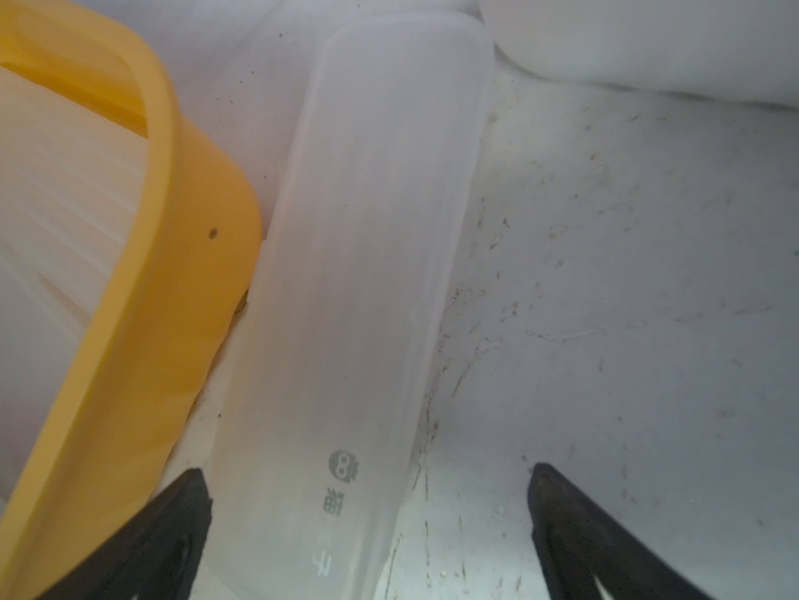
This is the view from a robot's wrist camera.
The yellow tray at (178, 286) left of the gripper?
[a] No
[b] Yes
[b] Yes
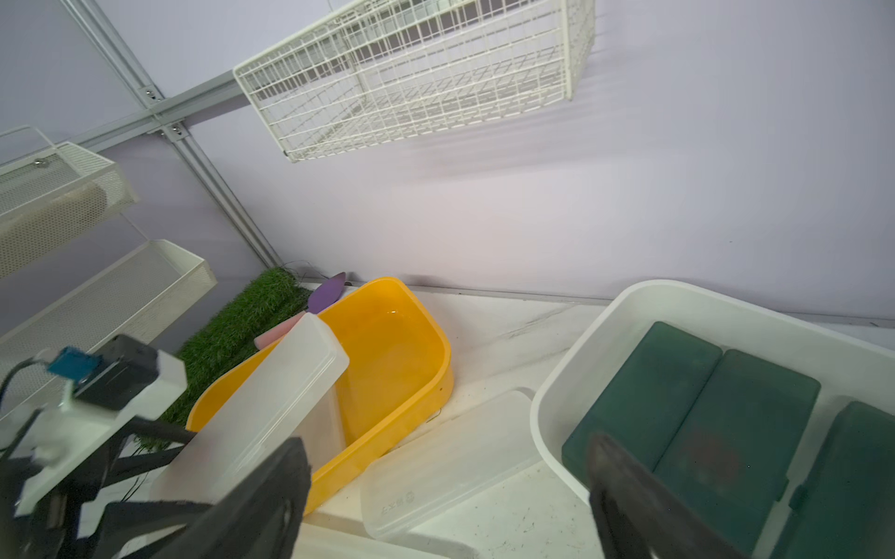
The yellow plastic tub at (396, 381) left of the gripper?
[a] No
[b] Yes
[b] Yes
